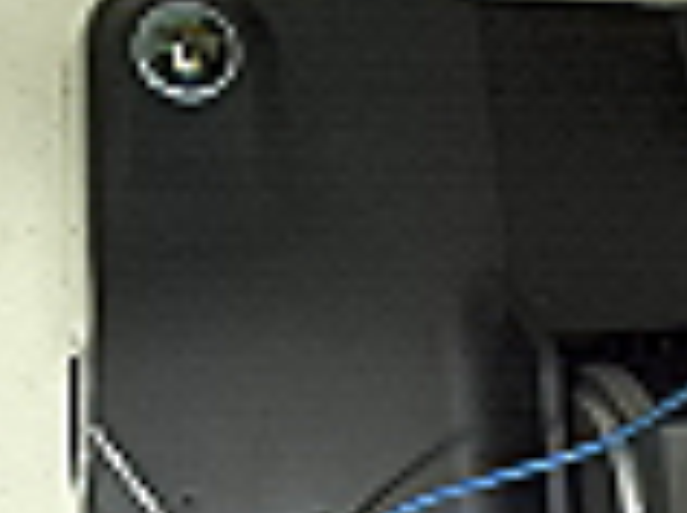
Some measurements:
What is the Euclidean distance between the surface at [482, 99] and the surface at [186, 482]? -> 261 mm.
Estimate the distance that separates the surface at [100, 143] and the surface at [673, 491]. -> 328 mm.
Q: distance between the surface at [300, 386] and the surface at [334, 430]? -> 29 mm.
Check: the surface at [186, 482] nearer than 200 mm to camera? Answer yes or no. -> No.
